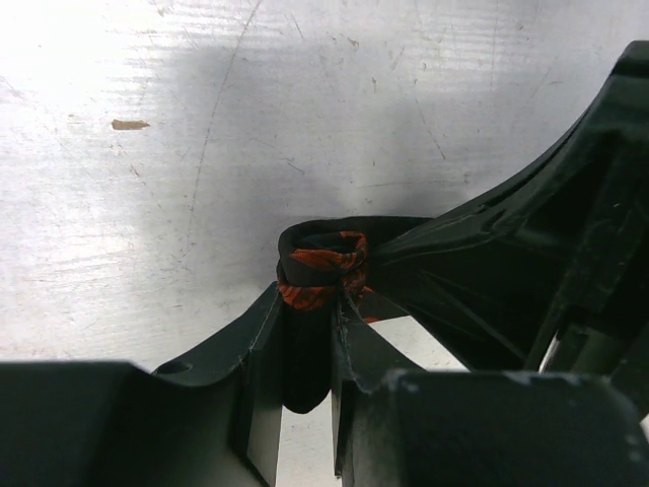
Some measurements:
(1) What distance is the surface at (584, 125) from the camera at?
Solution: It's roughly 8.2 cm from the lens.
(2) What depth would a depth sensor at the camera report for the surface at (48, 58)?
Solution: It's about 13.2 cm away.
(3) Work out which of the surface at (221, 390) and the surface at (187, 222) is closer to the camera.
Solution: The surface at (221, 390) is closer to the camera.
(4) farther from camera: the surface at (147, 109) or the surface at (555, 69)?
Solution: I think the surface at (555, 69).
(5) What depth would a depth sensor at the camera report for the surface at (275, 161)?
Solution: Roughly 16.4 cm.
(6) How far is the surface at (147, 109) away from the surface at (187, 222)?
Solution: I get 4.5 cm.
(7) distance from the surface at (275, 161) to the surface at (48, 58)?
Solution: They're about 8.4 cm apart.
